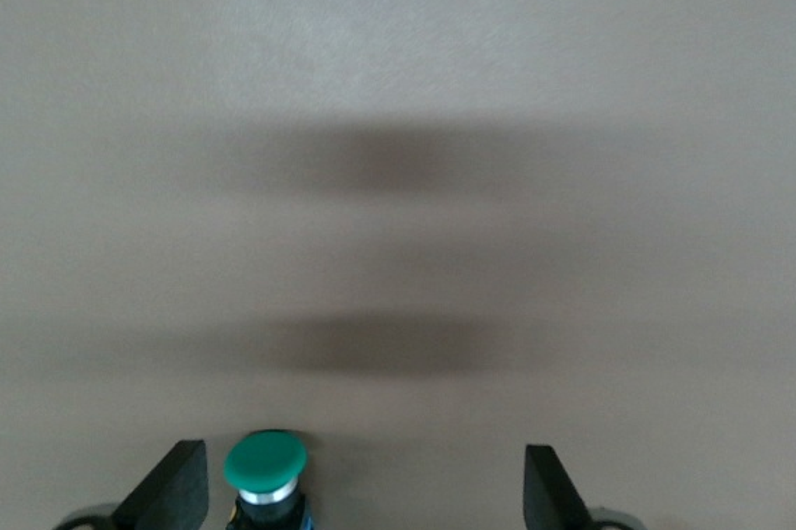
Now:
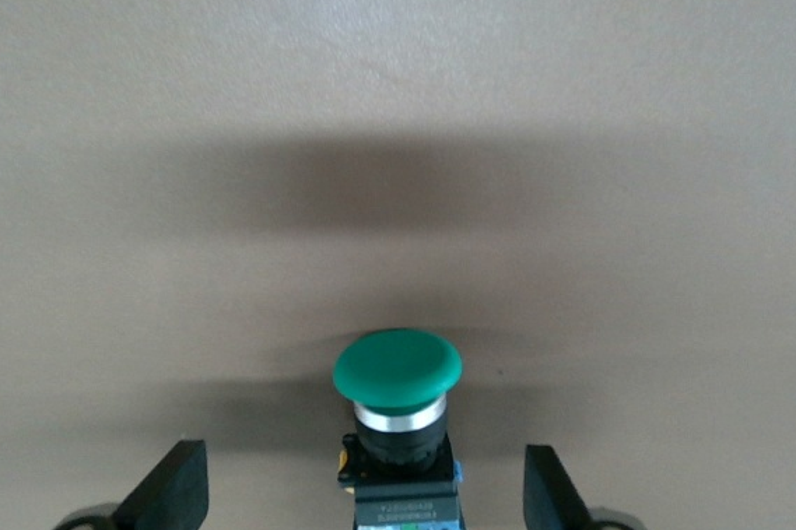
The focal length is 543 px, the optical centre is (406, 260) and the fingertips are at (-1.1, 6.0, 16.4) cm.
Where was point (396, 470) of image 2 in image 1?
[262, 525]
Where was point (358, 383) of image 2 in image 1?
[238, 476]
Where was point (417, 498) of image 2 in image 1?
out of view
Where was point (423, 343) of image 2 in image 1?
[284, 446]
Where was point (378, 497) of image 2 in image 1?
out of view
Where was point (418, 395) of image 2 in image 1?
[276, 481]
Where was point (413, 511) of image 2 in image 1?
out of view
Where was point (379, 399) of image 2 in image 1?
[251, 484]
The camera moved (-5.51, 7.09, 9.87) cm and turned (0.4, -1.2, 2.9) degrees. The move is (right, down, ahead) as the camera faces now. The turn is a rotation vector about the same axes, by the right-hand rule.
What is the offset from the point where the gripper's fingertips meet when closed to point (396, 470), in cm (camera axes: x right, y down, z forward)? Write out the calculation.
Same point in image 1: (262, 525)
Lens distortion: small
Without the rotation = (262, 525) rotated by (-0.4, 1.2, -2.9) degrees = (287, 535)
Parallax in x = 287 - 396 = -109 px
Pixels from centre = 287 - 406 = -119 px
Depth = (focal length * move right - pixels from centre * move ahead) / parallax = (543 * (-5.51) - (-119) * 9.87) / (-109) = (-2991.93 - (-1174.53)) / (-109) = -1817.4 / (-109) = 16.7 cm
Right of the camera = (x - centre x) * depth / focal length = (396 - 406) * 16.7 / 543 = -0.3 cm
Down from the camera = (y - centre y) * depth / focal length = (470 - 260) * 16.7 / 543 = 6.5 cm
From the fingertips = (right, down, depth) - fingertips = (-0.3, 6.5, 16.7) - (-1.1, 6.0, 16.4) = (0.8, 0.5, 0.3) cm
Between the fingers? yes
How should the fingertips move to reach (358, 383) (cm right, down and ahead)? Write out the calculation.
Same point in image 1: (238, 476)
Lens distortion: small
Without the rotation = (238, 476) rotated by (-0.4, 1.2, -2.9) degrees = (261, 487)
Parallax in y = 487 - 383 = 104 px
Pixels from centre = 487 - 260 = 227 px
Depth = (focal length * move down - pixels from centre * move ahead) / parallax = (543 * 7.09 - 227 * 9.87) / 104 = (3849.87 - 2240.49) / 104 = 1609.38 / 104 = 15.5 cm
Right of the camera = (x - centre x) * depth / focal length = (358 - 406) * 15.5 / 543 = -1.4 cm
Down from the camera = (y - centre y) * depth / focal length = (383 - 260) * 15.5 / 543 = 3.5 cm
From the fingertips = (right, down, depth) - fingertips = (-1.4, 3.5, 15.5) - (-1.1, 6.0, 16.4) = (-0.3, -2.5, -0.9) cm
Between the fingers? no
